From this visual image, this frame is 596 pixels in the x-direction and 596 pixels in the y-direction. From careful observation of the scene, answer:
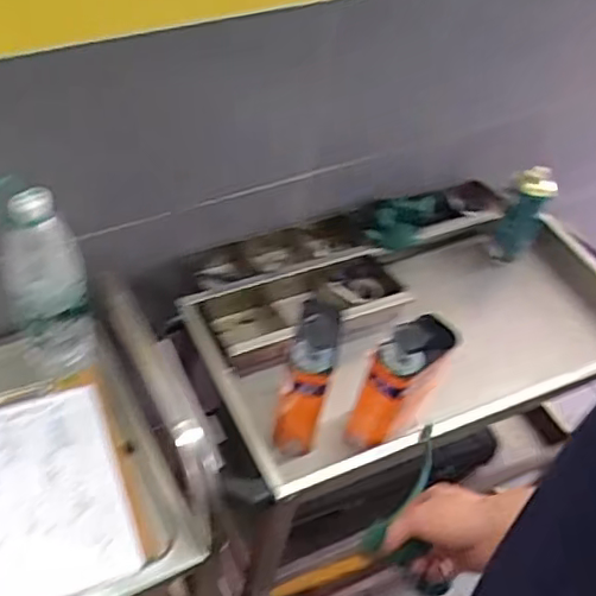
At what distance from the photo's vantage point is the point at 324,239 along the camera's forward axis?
4.241 ft

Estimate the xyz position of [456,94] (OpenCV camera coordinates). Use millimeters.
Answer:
(280, -361, 1272)

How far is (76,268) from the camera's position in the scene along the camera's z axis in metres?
0.927

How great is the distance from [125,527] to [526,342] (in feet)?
2.409

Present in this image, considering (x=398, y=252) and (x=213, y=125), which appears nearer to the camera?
(x=213, y=125)

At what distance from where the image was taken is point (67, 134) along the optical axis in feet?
2.971

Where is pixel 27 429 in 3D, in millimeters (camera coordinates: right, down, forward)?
(-382, 185, 973)

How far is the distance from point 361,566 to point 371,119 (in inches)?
35.51

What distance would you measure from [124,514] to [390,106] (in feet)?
2.536

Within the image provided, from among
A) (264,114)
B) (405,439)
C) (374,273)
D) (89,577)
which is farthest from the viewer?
(374,273)

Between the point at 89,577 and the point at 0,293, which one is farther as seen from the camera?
the point at 0,293

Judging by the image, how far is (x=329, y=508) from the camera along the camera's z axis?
1142 millimetres

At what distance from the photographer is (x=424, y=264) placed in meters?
1.248

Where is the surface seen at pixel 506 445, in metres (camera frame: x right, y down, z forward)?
(0.390, 0.278, 1.343)

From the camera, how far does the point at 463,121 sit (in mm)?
1319

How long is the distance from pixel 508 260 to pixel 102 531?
0.816 m

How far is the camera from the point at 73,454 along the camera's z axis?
957mm

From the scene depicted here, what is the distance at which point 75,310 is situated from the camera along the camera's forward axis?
961 mm

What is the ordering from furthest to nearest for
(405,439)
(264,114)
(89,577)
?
(264,114) → (405,439) → (89,577)

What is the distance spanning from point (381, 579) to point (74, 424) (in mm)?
790

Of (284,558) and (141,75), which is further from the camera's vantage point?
(284,558)

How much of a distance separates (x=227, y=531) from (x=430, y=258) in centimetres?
58.0

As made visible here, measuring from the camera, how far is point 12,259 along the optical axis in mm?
862
